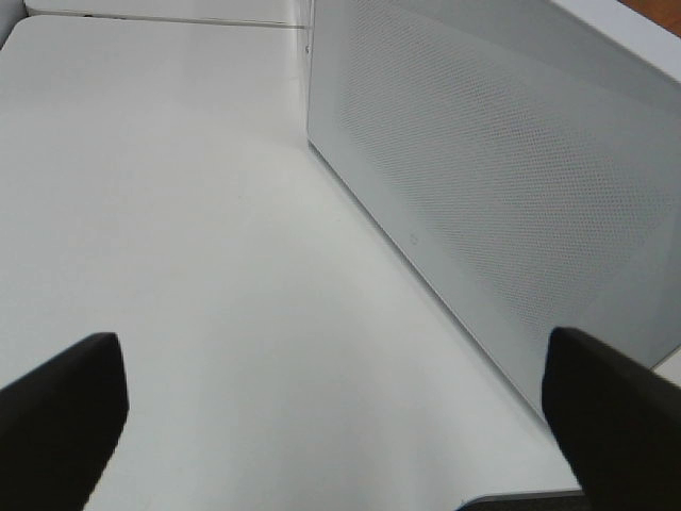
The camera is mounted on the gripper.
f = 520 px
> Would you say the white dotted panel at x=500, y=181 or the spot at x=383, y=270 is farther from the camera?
spot at x=383, y=270
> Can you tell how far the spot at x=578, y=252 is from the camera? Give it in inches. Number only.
10.9
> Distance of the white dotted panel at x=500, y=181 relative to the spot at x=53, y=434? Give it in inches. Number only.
10.6
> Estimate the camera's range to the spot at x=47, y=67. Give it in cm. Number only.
58.1
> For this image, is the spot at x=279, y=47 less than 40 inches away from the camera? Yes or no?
yes
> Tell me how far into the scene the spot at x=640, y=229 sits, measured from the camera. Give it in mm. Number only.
241
